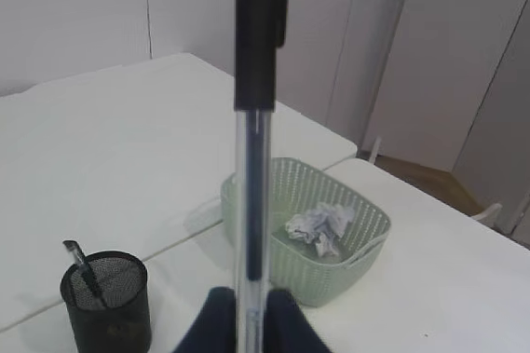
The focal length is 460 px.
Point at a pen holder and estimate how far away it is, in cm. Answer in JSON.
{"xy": [112, 329], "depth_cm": 45.1}
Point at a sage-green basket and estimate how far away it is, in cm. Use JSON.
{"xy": [300, 186], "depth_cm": 69.0}
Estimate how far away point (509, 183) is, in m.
1.803
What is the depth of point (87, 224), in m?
0.671
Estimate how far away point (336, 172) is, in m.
0.830
